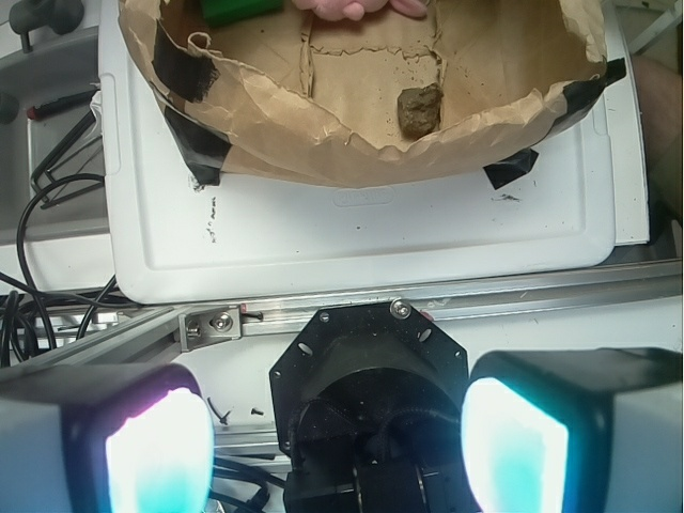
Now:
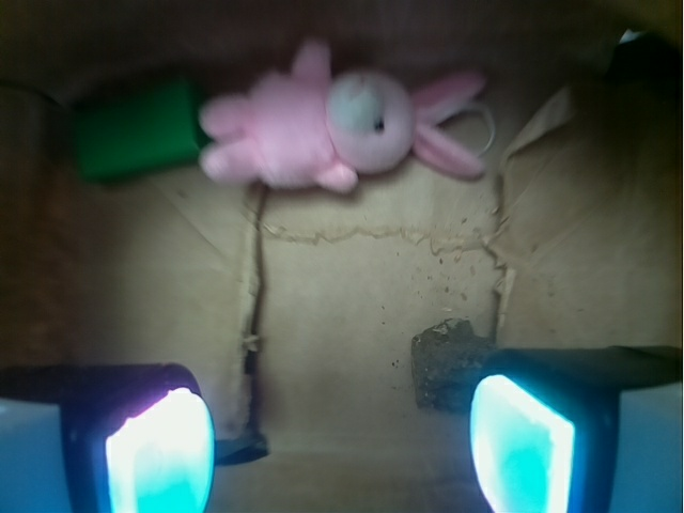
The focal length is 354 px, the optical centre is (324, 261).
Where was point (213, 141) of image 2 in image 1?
out of view
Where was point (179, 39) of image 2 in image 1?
out of view
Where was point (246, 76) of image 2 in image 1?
out of view
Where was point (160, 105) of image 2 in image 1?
out of view
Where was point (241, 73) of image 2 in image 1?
out of view
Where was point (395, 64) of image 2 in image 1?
out of view
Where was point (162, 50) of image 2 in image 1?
out of view
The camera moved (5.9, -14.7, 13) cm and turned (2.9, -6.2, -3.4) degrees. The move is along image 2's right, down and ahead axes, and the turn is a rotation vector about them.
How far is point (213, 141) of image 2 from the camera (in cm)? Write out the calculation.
In image 1: out of view, so can't triangulate
Depth ≈ 14.8 cm
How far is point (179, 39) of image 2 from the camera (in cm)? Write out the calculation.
In image 1: out of view, so can't triangulate
Depth ≈ 13.6 cm
